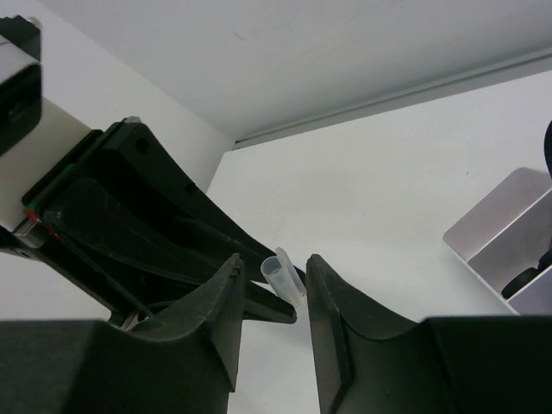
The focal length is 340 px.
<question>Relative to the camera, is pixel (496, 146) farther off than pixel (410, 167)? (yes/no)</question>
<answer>no</answer>
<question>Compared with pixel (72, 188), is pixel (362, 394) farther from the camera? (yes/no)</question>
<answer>no</answer>
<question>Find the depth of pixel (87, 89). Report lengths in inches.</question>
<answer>31.9 in</answer>
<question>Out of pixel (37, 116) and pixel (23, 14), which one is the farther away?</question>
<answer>pixel (23, 14)</answer>
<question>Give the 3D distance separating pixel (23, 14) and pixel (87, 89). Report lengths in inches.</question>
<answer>7.2 in</answer>
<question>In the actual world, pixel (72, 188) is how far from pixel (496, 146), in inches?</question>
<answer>16.6 in</answer>
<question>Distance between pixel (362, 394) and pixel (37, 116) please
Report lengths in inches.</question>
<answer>6.2 in</answer>
